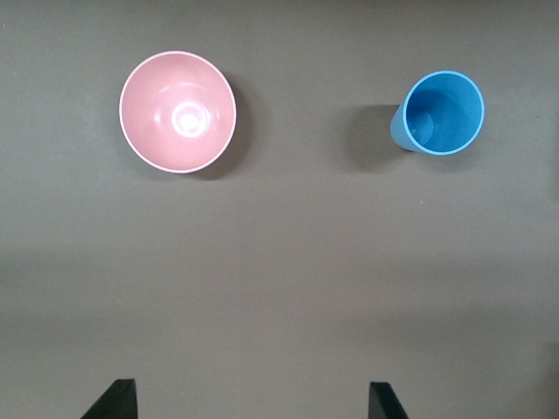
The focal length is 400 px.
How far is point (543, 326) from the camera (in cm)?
54.2
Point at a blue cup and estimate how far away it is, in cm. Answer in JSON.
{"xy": [438, 120], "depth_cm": 48.5}
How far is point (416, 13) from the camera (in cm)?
48.6
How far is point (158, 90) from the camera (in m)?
0.484
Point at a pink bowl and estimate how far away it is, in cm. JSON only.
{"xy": [178, 110], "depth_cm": 50.2}
